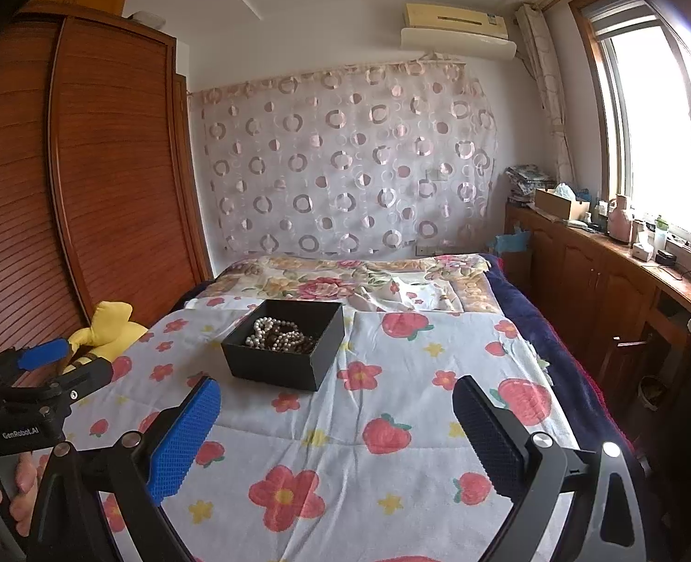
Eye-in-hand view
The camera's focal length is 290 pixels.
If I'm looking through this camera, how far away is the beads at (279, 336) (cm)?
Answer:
About 37.9 cm.
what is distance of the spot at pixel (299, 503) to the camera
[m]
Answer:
Around 0.187 m.
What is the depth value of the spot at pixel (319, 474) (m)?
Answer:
Roughly 0.216 m from the viewpoint.
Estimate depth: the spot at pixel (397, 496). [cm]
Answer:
That's 18.9 cm.
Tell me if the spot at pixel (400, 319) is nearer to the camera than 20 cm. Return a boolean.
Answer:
false
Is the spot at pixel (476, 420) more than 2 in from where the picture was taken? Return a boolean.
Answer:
true
